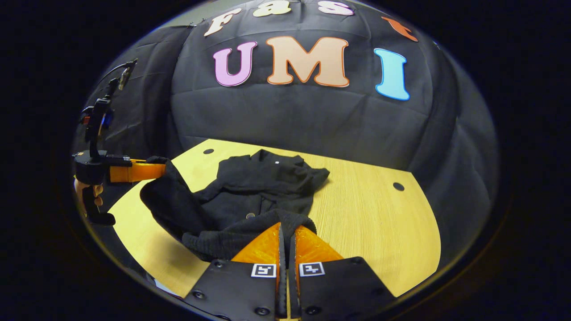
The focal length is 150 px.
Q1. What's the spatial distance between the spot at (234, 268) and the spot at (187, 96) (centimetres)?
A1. 98.9 cm.

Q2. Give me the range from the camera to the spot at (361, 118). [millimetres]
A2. 520 mm.

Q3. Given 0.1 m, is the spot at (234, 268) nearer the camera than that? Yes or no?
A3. Yes.

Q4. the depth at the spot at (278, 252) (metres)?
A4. 0.091 m.

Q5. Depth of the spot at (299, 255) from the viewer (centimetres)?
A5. 8.6 cm.

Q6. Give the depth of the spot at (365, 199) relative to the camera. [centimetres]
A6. 35.4 cm.

